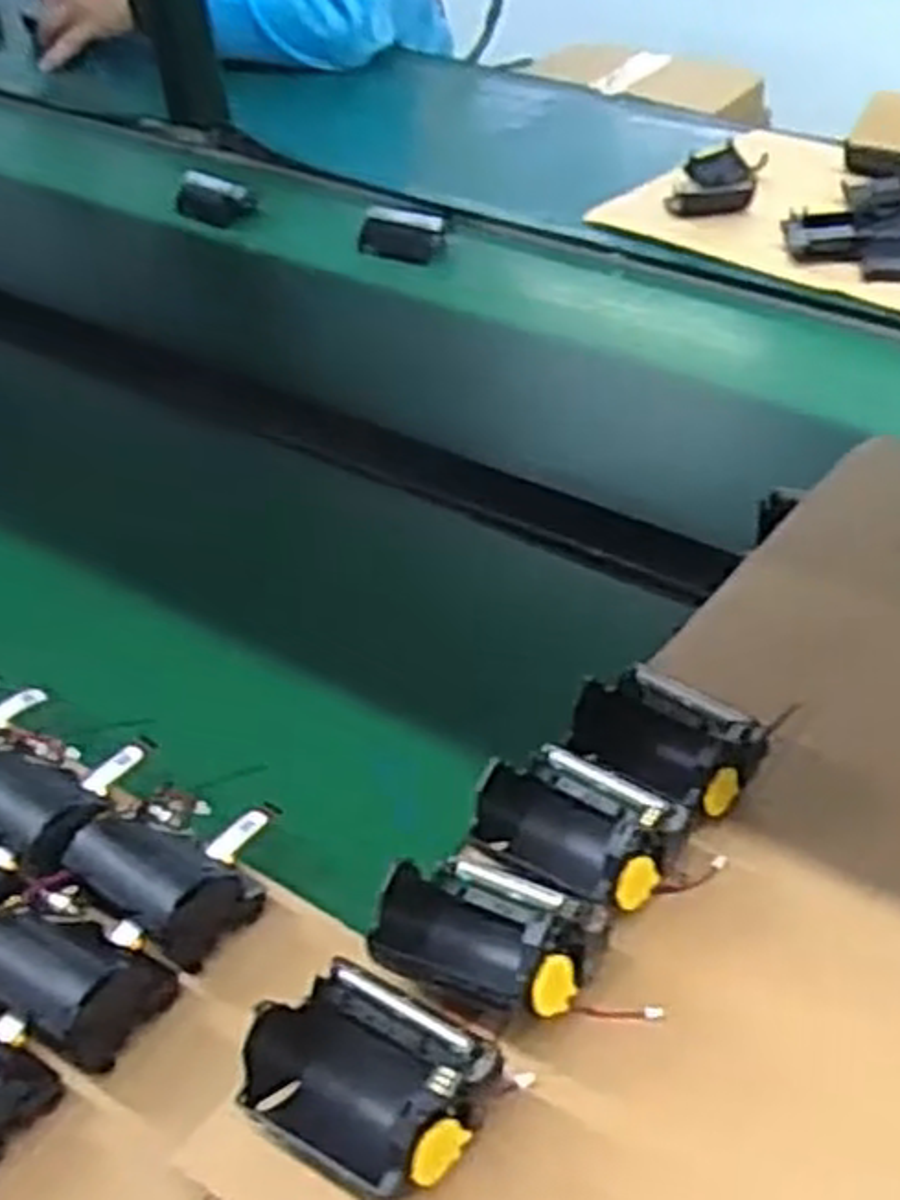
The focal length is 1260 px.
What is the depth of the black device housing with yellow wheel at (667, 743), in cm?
52.1
